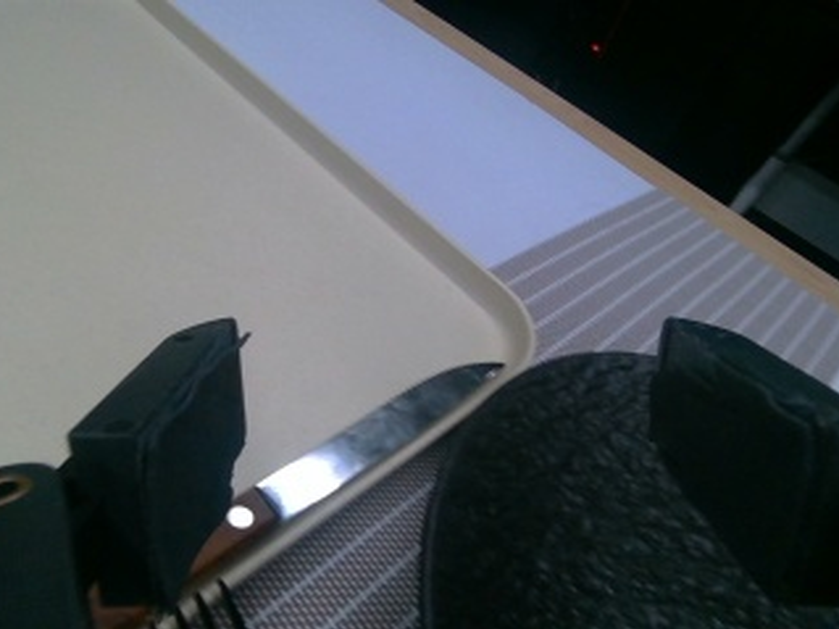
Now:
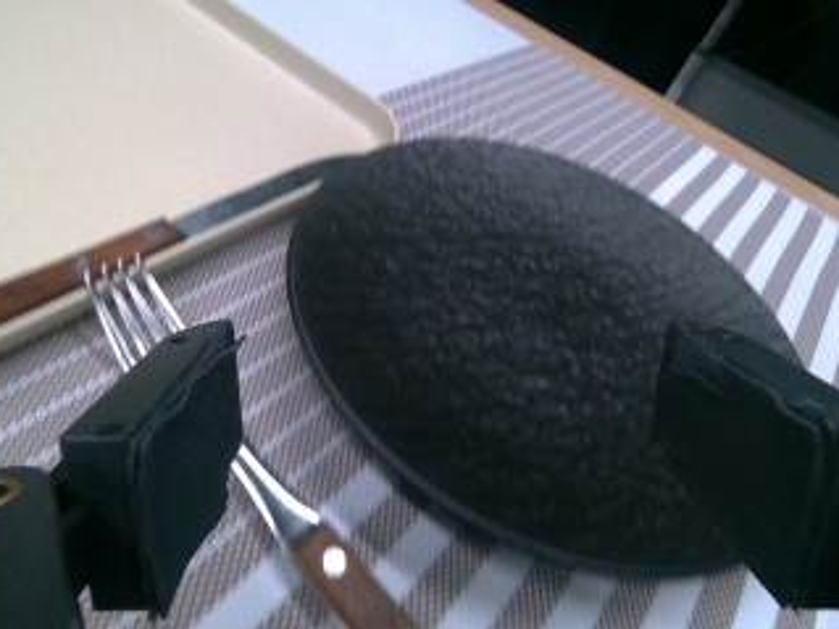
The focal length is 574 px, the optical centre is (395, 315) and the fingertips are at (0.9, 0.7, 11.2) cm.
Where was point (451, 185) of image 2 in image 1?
[601, 421]
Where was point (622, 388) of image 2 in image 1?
out of view
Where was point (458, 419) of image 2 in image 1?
out of view
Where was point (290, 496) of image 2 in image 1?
out of view
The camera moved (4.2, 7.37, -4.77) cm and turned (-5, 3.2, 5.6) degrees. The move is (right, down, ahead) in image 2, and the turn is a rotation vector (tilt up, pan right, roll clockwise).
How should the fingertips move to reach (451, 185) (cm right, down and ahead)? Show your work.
In image 1: (601, 421)
Lens distortion: small
Corrected for the turn = (601, 421) rotated by (5, -3.2, -5.6) degrees = (570, 350)
Disparity in y = 350 - 185 = 165 px
Pixels from centre = 350 - 315 = 35 px
Depth = (focal length · move down - pixels from centre · move ahead) / disparity = (574 · 7.37 - 35 · (-4.77)) / 165 = (4230.38 - (-166.95)) / 165 = 4397.33 / 165 = 26.7 cm
Right of the camera = (x - centre x) · depth / focal length = (451 - 395) · 26.7 / 574 = 2.6 cm
Down from the camera = (y - centre y) · depth / focal length = (185 - 315) · 26.7 / 574 = -6.0 cm
Offset = (right, down, depth) - fingertips = (2.6, -6.0, 26.7) - (0.9, 0.7, 11.2) = (1.7, -6.7, 15.5) cm
If I closed now, would that point be between the fingertips? no
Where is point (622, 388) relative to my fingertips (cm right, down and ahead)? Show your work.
In image 1: out of view, so can't triangulate
Depth ≈ 21.8 cm
Right of the camera = (x - centre x) · depth / focal length = (622 - 395) · 21.8 / 574 = 8.6 cm
Down from the camera = (y - centre y) · depth / focal length = (388 - 315) · 21.8 / 574 = 2.8 cm
Offset = (right, down, depth) - fingertips = (8.6, 2.8, 21.8) - (0.9, 0.7, 11.2) = (7.7, 2.1, 10.6) cm
If I closed now, would that point be between the fingertips? no
